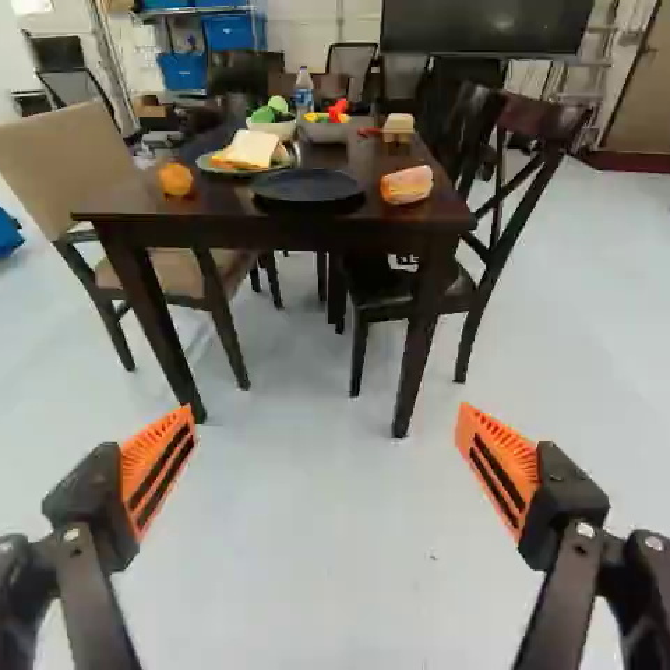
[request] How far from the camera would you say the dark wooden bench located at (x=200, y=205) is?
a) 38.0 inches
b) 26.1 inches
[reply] b
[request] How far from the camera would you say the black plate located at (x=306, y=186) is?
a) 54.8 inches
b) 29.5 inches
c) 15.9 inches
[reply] b
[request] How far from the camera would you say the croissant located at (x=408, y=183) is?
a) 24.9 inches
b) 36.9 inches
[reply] a
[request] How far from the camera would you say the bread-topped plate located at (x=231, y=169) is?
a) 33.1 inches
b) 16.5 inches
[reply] a
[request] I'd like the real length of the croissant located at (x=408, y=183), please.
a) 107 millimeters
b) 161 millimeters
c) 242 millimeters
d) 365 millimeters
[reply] a
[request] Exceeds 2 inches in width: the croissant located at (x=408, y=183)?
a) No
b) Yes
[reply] b
